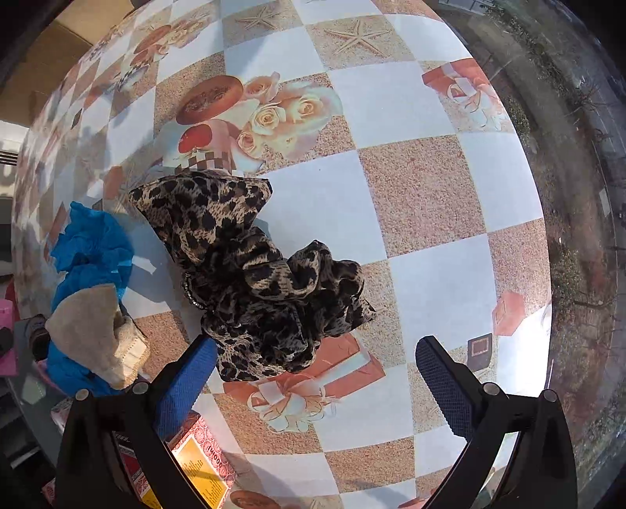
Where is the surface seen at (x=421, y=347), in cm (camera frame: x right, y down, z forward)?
(4.8, 3.6, 9.8)

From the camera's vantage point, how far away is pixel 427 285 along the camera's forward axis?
0.125 meters

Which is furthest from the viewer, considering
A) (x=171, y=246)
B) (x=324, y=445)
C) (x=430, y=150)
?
(x=324, y=445)

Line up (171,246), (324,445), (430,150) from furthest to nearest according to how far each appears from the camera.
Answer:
(324,445)
(430,150)
(171,246)

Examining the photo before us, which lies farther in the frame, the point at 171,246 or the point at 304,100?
the point at 304,100

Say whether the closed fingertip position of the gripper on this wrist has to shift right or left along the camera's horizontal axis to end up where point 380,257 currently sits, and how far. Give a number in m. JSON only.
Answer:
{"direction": "right", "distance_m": 0.034}

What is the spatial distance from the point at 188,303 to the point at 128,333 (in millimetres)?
49

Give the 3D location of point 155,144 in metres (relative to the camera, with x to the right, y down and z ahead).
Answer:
(-0.118, -0.091, 0.133)

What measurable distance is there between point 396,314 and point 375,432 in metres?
0.088

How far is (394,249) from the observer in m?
0.126

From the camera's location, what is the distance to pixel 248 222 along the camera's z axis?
0.332 ft

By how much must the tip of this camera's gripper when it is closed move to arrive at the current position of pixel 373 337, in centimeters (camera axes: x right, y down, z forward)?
(3.2, 0.3, 0.2)

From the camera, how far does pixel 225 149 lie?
0.424 feet

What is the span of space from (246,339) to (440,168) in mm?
139

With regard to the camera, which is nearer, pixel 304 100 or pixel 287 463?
pixel 304 100

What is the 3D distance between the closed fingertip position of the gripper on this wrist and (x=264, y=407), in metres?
0.070

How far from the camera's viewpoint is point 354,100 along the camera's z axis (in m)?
0.120

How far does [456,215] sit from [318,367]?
121mm

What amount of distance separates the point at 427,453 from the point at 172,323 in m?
0.216

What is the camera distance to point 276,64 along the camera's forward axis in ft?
0.399

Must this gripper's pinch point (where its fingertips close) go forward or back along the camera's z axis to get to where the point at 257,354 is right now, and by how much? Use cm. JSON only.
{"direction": "back", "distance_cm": 2.6}

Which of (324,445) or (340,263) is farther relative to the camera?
(324,445)

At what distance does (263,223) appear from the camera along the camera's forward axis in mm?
131

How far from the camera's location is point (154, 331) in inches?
5.66

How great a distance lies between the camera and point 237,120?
0.418 ft

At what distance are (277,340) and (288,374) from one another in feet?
0.178

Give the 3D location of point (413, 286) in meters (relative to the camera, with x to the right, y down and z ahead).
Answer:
(0.054, 0.010, 0.126)
